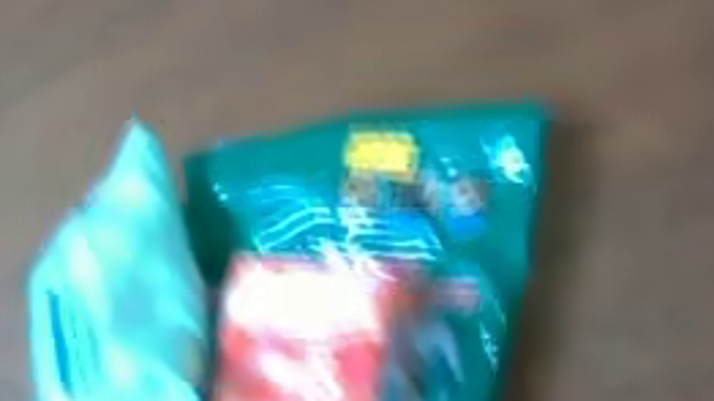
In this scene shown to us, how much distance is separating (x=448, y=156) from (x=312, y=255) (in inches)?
2.02

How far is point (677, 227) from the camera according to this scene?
0.837 ft

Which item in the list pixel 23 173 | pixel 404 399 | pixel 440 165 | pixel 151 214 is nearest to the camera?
pixel 404 399

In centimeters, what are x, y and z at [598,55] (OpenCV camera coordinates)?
(6.9, -4.2, 28.6)

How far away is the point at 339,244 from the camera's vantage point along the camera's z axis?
0.281 meters

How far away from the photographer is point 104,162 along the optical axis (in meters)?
0.380

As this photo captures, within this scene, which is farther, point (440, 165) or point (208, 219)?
point (208, 219)

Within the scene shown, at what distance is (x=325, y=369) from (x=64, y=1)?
0.287m

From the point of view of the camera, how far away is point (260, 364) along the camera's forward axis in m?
0.254

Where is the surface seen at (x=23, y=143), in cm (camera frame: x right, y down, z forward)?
(-16.4, -2.9, 41.7)

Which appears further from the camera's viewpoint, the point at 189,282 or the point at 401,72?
the point at 401,72

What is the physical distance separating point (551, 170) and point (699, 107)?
0.133 ft

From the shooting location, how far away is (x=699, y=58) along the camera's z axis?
27.2 centimetres

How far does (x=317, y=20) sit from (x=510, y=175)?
0.121 m

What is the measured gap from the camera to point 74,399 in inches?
10.39

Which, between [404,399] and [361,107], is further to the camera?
[361,107]

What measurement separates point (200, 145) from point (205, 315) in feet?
0.304

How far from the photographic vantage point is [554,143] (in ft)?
0.923

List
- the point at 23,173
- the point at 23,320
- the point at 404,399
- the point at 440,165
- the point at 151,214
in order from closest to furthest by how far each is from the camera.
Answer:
1. the point at 404,399
2. the point at 440,165
3. the point at 151,214
4. the point at 23,320
5. the point at 23,173

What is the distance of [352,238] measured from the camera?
0.280m

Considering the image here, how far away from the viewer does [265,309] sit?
0.261 meters

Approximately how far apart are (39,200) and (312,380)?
0.205 m

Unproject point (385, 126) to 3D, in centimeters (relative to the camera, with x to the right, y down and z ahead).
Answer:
(0.7, -2.3, 29.0)
